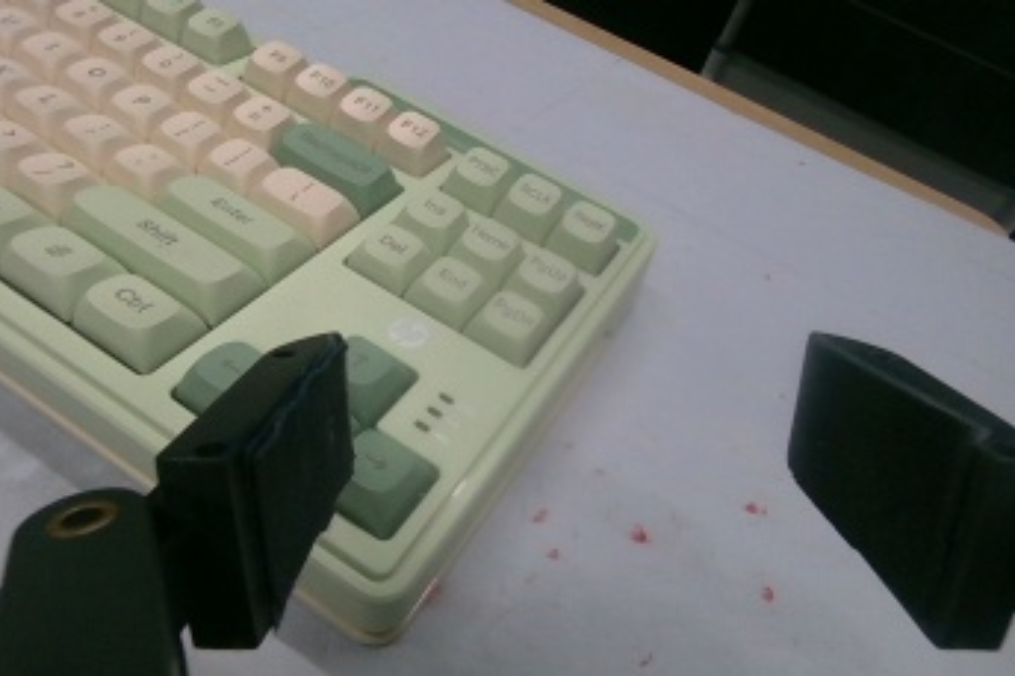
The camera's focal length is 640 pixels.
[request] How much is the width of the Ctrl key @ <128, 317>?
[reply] About 22mm, judging by the image.
